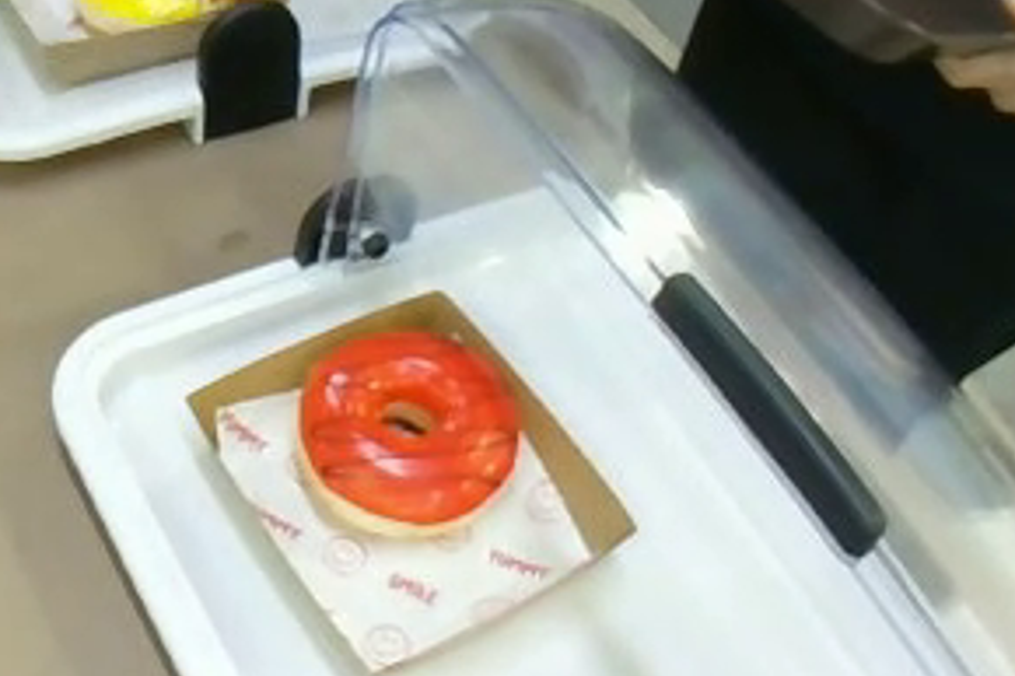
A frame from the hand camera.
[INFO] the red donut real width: 3.4 inches.
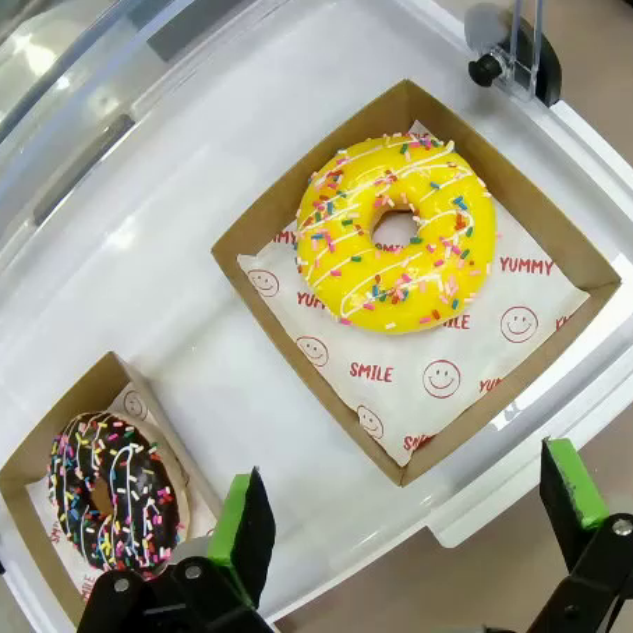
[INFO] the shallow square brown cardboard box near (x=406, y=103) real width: 5.3 inches.
